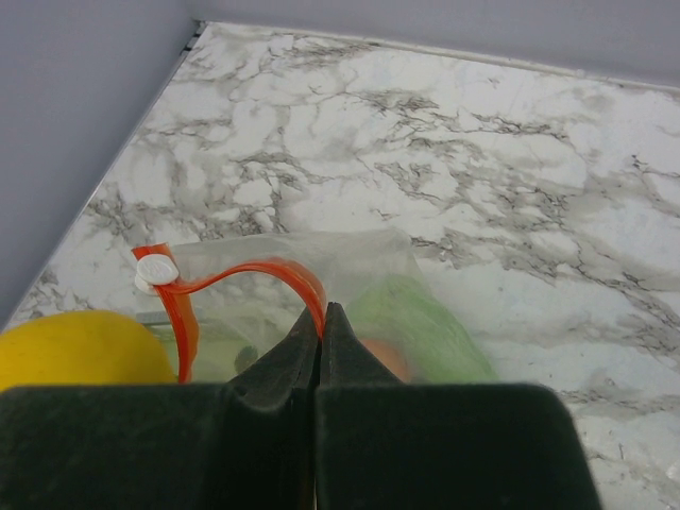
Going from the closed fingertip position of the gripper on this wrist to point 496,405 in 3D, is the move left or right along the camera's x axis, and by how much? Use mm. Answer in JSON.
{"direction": "right", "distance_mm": 18}

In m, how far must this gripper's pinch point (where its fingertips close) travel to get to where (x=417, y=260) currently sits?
0.292

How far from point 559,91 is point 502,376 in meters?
0.309

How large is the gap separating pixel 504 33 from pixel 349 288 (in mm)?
335

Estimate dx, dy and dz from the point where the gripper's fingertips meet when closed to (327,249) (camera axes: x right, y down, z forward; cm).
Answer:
(-1.0, -2.9, 31.2)

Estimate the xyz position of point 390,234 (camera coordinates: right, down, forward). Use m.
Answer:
(0.051, -0.025, 0.448)

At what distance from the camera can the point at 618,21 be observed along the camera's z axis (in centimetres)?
39.0

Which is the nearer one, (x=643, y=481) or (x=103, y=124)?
(x=643, y=481)

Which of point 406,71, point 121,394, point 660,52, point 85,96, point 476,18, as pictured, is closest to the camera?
point 121,394

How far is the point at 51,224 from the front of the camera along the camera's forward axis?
2.103 ft

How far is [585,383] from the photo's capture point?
0.345m

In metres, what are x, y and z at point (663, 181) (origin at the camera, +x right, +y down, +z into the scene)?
(0.297, -0.070, 0.382)

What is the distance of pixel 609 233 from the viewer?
38.0 centimetres

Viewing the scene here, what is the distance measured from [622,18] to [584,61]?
5.8cm

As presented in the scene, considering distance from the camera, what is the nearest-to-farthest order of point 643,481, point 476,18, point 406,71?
point 643,481
point 476,18
point 406,71

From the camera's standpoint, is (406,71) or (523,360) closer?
(523,360)

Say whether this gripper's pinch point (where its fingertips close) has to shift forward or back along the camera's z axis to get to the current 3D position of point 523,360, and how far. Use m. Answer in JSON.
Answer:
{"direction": "forward", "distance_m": 0.217}

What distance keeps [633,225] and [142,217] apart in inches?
22.79

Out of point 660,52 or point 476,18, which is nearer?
point 660,52

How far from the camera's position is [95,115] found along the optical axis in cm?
64.2

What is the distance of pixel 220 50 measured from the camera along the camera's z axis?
0.652 meters

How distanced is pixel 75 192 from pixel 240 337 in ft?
1.447

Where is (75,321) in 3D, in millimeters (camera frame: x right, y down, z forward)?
(-74, 18, 115)

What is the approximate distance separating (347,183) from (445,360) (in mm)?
229

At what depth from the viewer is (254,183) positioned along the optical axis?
0.533 m

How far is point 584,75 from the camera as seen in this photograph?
443mm

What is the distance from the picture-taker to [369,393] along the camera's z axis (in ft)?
0.110
